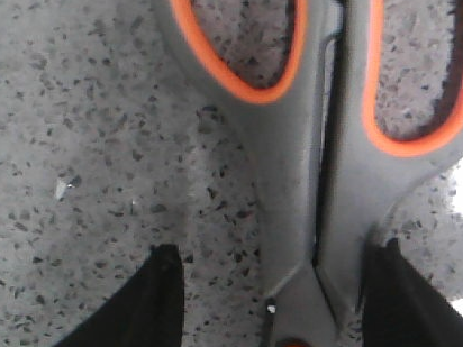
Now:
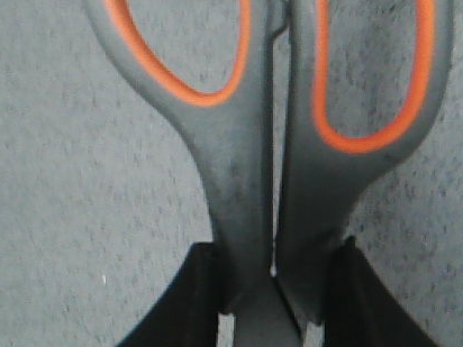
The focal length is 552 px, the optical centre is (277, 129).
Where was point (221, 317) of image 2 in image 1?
on the gripper
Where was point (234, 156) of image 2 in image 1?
moved
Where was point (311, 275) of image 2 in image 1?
moved
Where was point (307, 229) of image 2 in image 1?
moved
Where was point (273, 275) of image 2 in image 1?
moved
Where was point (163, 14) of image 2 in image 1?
out of view
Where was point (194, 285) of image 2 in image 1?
on the gripper
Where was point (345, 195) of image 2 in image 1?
moved
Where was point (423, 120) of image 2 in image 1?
moved
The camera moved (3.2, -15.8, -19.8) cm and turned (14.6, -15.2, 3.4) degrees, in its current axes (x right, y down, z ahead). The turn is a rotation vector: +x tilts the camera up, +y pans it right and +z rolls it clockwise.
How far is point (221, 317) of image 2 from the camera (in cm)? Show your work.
In image 1: it moves with the camera, so can't triangulate
Depth ~ 9.8 cm
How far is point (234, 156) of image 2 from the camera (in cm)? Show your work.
In image 1: it moved, so can't triangulate
Depth ~ 12.1 cm
